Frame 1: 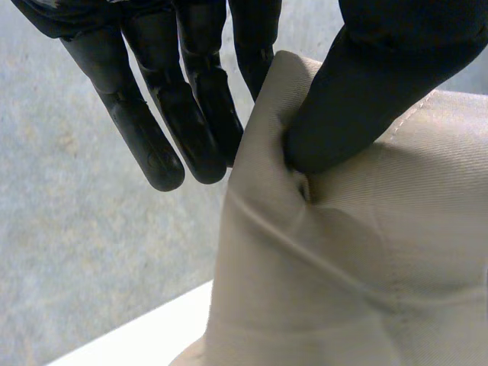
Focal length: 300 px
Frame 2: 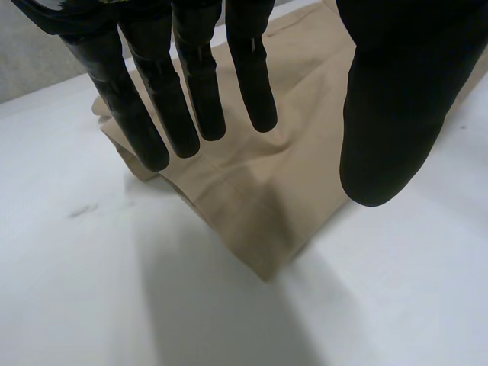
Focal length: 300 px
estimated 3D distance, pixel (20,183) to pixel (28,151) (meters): 0.10
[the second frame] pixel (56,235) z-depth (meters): 0.26
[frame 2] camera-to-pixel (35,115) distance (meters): 0.55
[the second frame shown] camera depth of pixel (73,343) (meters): 0.18
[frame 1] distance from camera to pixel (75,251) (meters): 0.62
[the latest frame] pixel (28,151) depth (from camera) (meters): 0.42
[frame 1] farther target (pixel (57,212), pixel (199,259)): pixel (199,259)
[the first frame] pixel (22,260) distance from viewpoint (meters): 0.59
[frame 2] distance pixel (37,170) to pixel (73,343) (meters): 0.26
